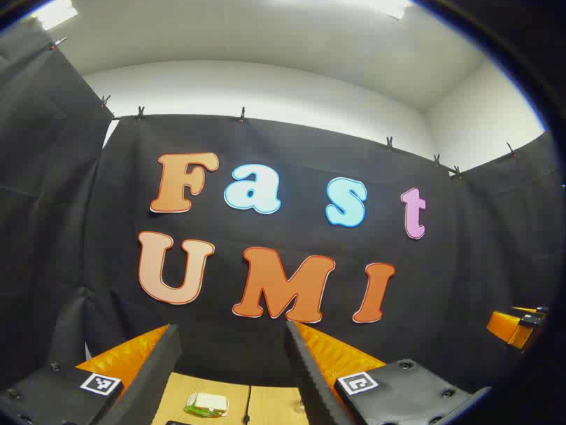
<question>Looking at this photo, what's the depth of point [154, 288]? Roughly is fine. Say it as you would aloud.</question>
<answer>seventy-six centimetres</answer>
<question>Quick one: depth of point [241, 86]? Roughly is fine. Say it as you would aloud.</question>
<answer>one hundred forty-four centimetres</answer>
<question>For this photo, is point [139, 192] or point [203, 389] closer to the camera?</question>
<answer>point [203, 389]</answer>
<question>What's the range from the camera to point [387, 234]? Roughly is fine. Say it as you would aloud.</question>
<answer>ninety-five centimetres</answer>
